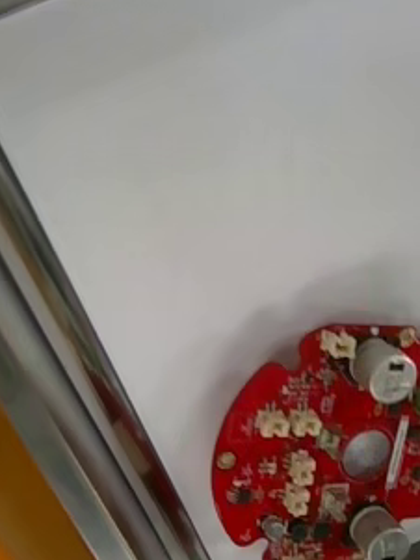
measured depth of the point at x=149, y=542 ... 23 centimetres.
the point at x=209, y=133 z distance from camera ... 21 centimetres.
camera range to the point at x=28, y=525 ... 24 centimetres.
lens-to-point at x=158, y=64 distance ... 21 centimetres.
farther of the point at x=253, y=265 and the point at x=419, y=533 ... The point at x=419, y=533.
line length the point at x=84, y=82 to the point at x=149, y=542 ... 14 centimetres.
